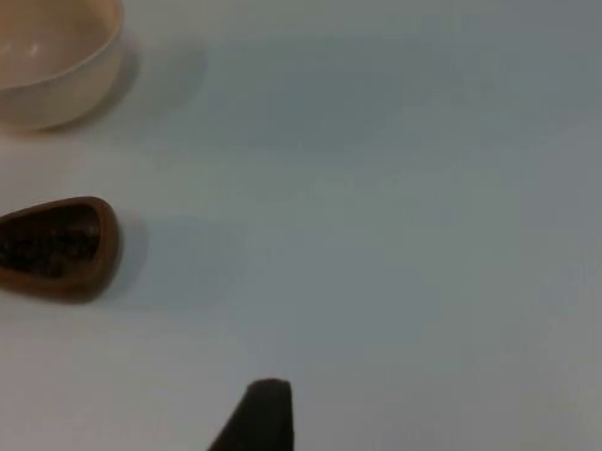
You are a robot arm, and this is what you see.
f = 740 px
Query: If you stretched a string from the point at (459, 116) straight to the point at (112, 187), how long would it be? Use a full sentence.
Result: The point at (459, 116) and the point at (112, 187) are 26 centimetres apart.
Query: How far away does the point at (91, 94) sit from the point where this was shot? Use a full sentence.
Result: The point at (91, 94) lies at roughly 55 centimetres from the camera.
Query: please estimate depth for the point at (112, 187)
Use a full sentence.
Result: The camera sees the point at (112, 187) at a depth of 53 centimetres.
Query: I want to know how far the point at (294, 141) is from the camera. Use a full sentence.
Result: Looking through the camera, the point at (294, 141) is about 55 centimetres away.
